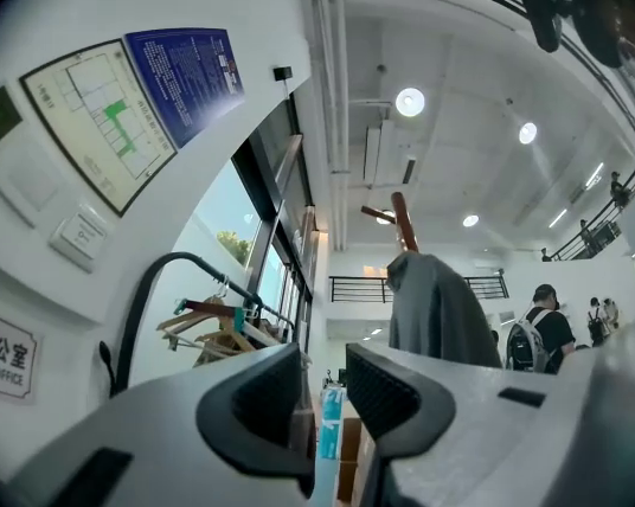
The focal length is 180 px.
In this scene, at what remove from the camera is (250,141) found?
1.092 metres

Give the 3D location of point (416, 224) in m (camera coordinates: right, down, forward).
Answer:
(3.118, -0.933, 5.168)

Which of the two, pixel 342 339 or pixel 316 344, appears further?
pixel 342 339

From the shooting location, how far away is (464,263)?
488.5 centimetres

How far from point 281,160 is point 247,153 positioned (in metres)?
1.147

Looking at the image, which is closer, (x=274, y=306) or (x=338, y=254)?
(x=274, y=306)

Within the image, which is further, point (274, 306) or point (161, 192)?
point (274, 306)

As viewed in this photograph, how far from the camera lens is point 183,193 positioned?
36.9 centimetres

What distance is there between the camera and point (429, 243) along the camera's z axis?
5.488 meters

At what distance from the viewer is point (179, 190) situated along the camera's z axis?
1.168 ft

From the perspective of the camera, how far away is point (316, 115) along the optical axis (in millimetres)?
2438

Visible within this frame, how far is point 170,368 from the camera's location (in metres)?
0.503

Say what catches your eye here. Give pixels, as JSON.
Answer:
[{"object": "grey garment", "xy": [437, 309]}]

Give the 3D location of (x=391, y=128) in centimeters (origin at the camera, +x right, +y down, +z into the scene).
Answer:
(145.3, -250.2, 298.6)

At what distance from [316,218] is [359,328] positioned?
337.6 cm

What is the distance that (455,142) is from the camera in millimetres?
2959

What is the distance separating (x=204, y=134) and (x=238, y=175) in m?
0.922

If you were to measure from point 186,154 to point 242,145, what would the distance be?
921mm
